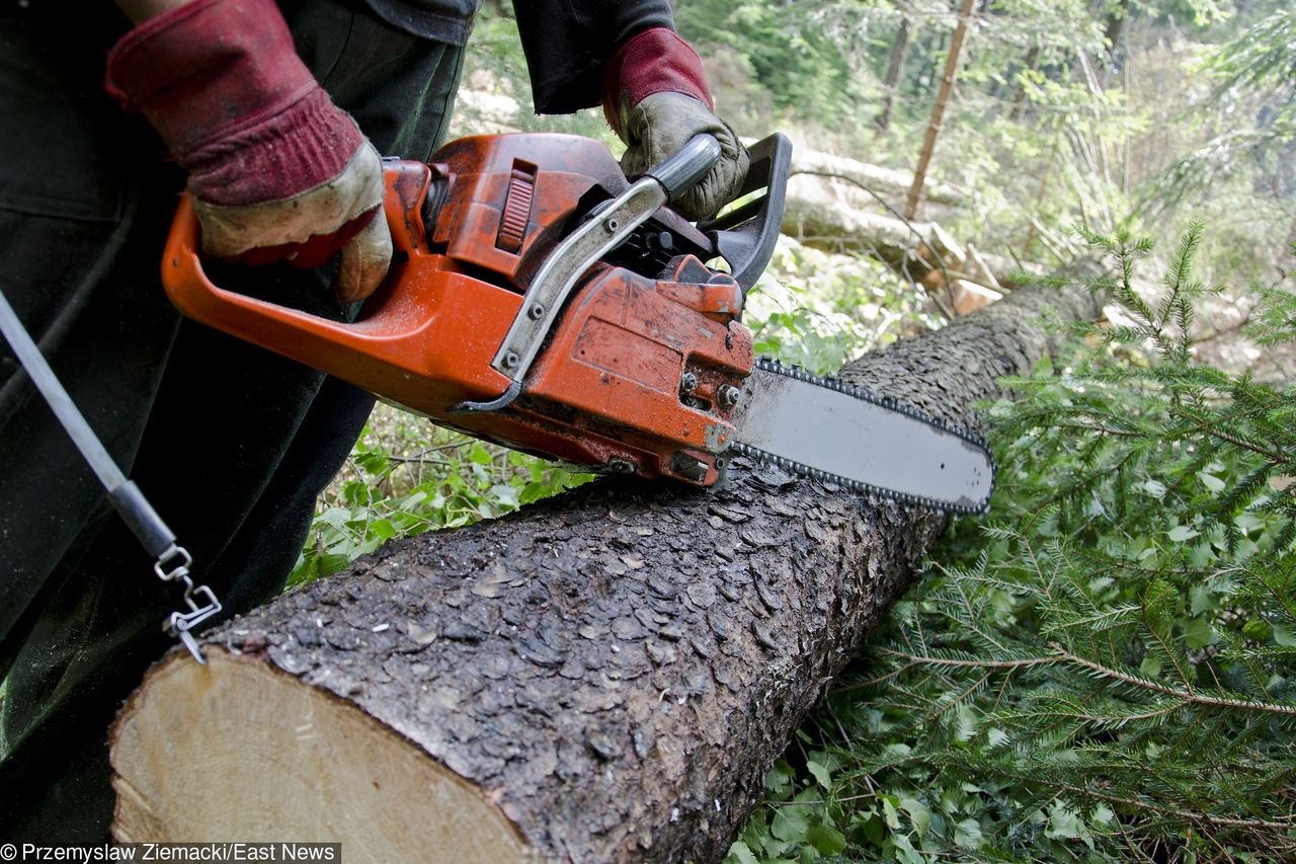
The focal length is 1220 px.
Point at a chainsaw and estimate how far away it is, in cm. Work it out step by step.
Pixel: (596, 322)
Endpoints: (181, 212), (985, 452)
Size in pixels = √((985 − 181)² + (452 − 212)²) = 839 px
True size ≈ 68.7 cm
Depth = focal length × true size ÷ size in pixels = 1220 × 68.7 ÷ 839 = 99.9 cm
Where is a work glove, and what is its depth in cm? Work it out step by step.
Pixel: (669, 115)
Endpoints: (626, 41), (721, 207)
Size in pixels = √((721 − 626)² + (207 − 41)²) = 191 px
True size ≈ 17.7 cm
Depth = focal length × true size ÷ size in pixels = 1220 × 17.7 ÷ 191 = 113.1 cm
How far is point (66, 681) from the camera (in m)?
1.017
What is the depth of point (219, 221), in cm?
82.4
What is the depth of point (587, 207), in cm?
101.1
